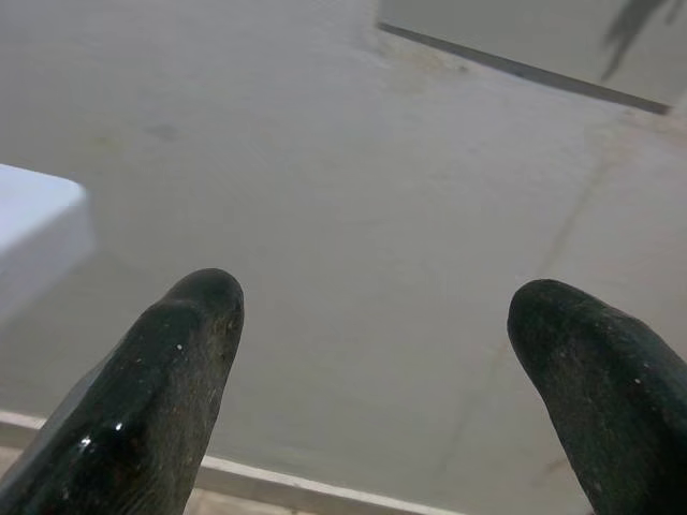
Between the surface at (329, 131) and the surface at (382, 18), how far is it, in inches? 4.6 inches
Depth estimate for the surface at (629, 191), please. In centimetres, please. Depth: 46.3 centimetres.
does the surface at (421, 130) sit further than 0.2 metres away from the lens yes
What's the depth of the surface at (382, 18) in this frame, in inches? Roughly 15.7 inches.
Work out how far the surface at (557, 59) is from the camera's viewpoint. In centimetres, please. I'd say 40.4 centimetres.
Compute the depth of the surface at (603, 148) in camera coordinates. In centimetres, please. 44.3 centimetres.
